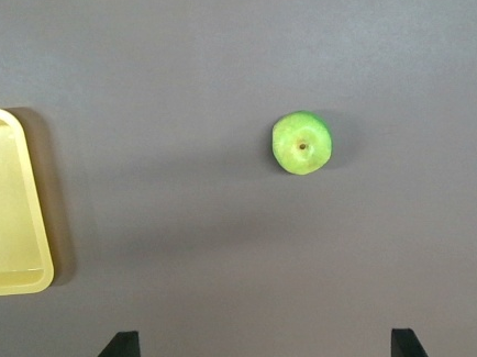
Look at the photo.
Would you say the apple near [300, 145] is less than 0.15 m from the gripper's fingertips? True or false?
false
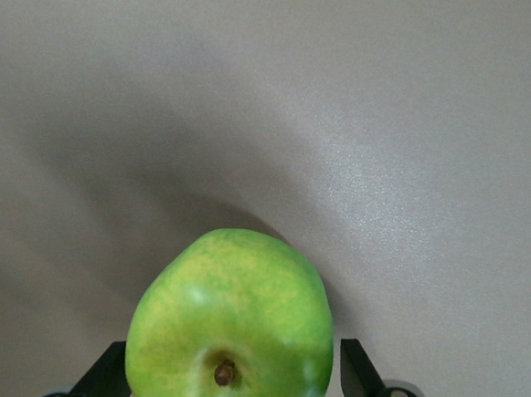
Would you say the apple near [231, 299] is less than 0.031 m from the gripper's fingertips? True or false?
false
